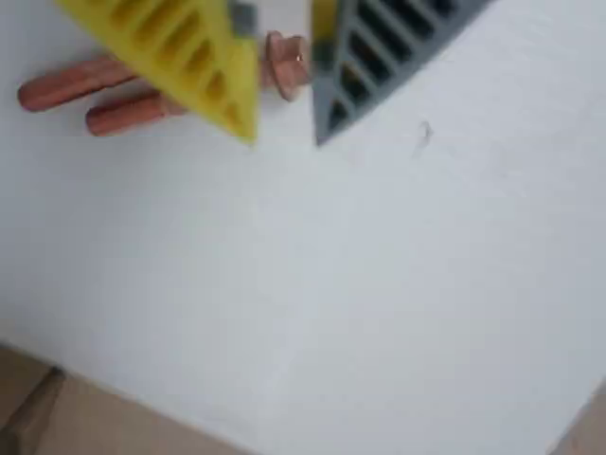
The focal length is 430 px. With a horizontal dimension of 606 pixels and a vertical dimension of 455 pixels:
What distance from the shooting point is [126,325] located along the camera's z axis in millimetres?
251

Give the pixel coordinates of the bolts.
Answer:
[80, 81]

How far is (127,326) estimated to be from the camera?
25.1 centimetres
